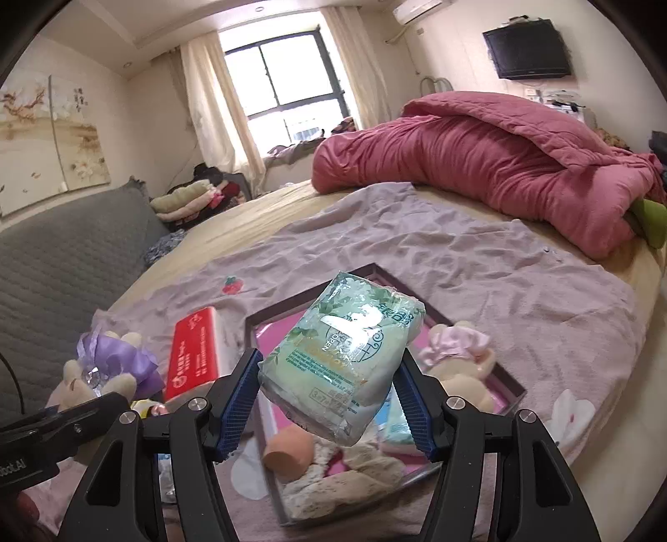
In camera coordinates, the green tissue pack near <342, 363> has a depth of 10 centimetres.
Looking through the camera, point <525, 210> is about 40 centimetres away.
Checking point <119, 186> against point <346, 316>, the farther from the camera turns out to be point <119, 186>.
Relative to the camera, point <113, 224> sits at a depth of 104 centimetres.
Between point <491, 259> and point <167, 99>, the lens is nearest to point <491, 259>.
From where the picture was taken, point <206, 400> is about 7 centimetres away.
